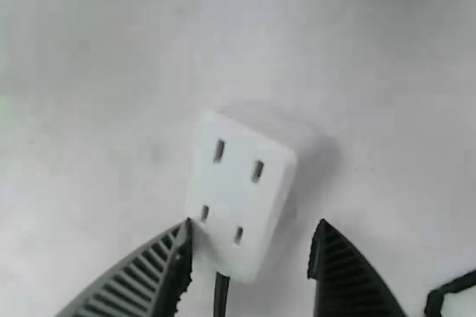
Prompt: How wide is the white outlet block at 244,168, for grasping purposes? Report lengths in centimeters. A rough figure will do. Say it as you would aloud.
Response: three centimetres

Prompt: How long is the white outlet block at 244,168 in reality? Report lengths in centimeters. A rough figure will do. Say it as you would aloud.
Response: five centimetres

